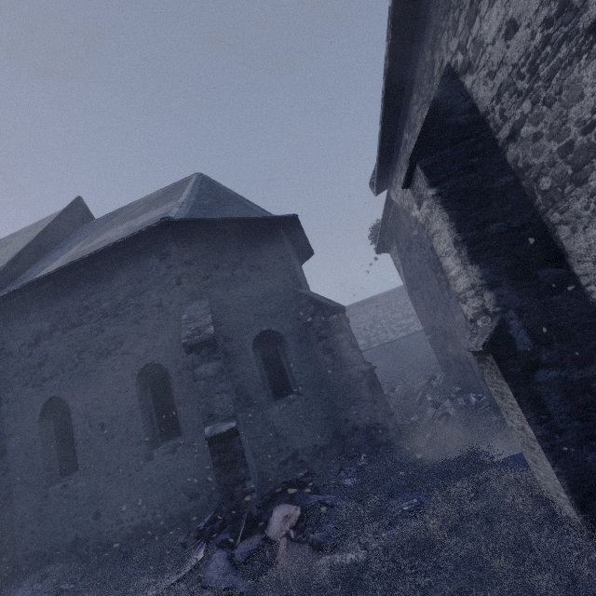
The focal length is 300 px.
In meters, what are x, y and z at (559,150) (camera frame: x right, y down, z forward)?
(2.60, -1.47, 2.96)

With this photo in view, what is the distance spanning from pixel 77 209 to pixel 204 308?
10947 millimetres

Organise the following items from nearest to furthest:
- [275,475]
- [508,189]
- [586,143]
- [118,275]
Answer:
[586,143] → [508,189] → [275,475] → [118,275]

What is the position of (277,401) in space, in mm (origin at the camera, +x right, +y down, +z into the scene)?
(-536, 2658, 7629)

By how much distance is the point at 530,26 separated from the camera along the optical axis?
9.11 feet

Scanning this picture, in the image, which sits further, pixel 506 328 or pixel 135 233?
pixel 135 233

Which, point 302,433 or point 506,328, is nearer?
point 506,328

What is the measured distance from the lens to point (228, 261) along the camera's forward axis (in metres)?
8.41

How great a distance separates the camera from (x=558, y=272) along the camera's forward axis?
11.2 feet

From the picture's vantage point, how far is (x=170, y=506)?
262 inches

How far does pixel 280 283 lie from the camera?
8906 mm

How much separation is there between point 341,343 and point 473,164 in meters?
5.25

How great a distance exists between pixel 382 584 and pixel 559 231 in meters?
4.27

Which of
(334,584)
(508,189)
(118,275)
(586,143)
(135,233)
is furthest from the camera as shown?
(118,275)

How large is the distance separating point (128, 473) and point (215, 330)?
156 inches

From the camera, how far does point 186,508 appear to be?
6.58 metres

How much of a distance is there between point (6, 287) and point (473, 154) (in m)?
12.7

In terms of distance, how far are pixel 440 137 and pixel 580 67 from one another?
4.90 ft

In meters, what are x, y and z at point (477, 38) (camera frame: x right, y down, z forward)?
(2.07, -2.99, 3.44)

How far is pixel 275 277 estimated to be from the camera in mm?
8906

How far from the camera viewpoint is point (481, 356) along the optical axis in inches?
145

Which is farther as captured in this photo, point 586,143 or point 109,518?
point 109,518

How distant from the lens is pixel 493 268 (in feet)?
11.6
